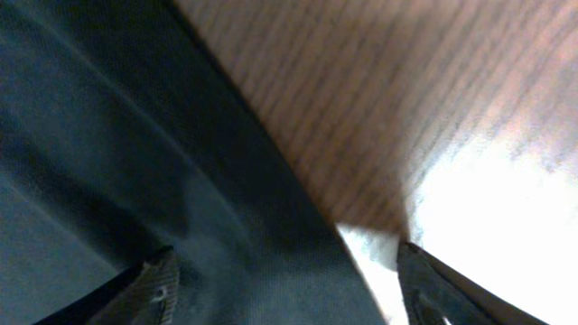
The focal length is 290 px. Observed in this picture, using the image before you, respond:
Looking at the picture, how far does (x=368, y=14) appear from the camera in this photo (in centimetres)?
7.5

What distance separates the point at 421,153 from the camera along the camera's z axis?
3.34 inches

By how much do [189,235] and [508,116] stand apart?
10.4cm

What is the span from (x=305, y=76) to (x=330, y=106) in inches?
0.43

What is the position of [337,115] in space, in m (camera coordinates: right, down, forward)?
(0.015, -0.013, 0.085)

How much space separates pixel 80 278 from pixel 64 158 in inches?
1.92

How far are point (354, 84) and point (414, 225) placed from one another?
0.158 ft

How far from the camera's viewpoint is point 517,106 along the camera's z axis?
0.077m

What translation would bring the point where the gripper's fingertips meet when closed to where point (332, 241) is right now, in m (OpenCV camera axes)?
(0.016, -0.008, 0.003)

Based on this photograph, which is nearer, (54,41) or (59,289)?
(54,41)

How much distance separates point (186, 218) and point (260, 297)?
1.53 inches

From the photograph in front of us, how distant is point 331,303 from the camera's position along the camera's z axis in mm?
105

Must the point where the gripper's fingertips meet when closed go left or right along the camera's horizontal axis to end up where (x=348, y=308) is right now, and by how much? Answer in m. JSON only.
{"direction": "right", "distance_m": 0.022}

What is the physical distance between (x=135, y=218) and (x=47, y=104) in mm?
47

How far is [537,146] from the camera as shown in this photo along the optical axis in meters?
0.079

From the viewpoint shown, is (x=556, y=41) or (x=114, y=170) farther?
(x=114, y=170)

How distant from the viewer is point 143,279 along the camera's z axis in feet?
0.239

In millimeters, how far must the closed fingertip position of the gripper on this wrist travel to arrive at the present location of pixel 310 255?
10

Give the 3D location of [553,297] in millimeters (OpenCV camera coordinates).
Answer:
(85, 44, 93)

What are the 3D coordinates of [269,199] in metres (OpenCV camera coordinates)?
(-0.005, 0.013, 0.096)

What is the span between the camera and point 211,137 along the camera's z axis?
9.2cm

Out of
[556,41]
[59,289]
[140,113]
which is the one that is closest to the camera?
[556,41]

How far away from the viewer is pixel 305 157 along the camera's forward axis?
9.1 cm

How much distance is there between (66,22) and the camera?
0.280 ft

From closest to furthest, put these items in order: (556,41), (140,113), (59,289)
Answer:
(556,41), (140,113), (59,289)

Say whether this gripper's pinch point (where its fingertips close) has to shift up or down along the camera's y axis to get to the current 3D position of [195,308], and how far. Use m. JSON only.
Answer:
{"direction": "down", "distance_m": 0.020}

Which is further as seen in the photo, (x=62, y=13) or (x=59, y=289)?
(x=59, y=289)
